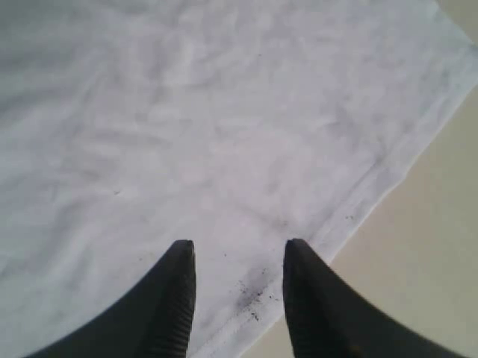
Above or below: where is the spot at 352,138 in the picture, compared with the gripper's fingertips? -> above
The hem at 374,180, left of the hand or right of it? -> right
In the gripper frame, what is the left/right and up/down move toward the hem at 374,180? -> 95mm right, then 26mm down
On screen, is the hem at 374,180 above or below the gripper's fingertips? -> above
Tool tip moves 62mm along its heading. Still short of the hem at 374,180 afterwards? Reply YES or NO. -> YES
